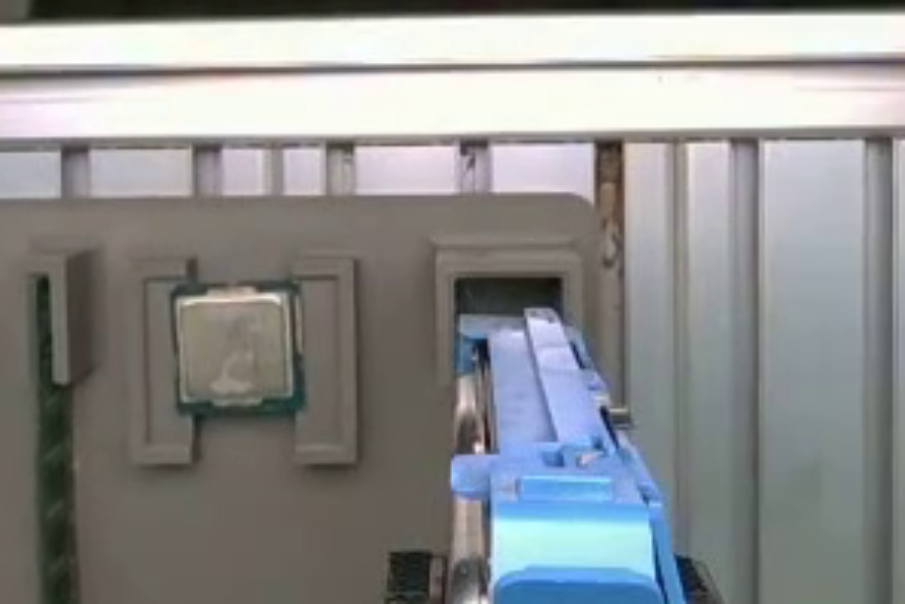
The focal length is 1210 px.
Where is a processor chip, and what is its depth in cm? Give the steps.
Pixel: (239, 334)
Opposite edges: (237, 285), (237, 410)
Apparent size = 410 - 285 = 125 px
Actual size ~ 3.6 cm
Distance = focal length * actual size / apparent size = 1210 * 3.6 / 125 = 34.8 cm
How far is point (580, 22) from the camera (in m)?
0.356
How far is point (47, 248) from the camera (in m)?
0.349
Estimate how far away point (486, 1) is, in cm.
117.7
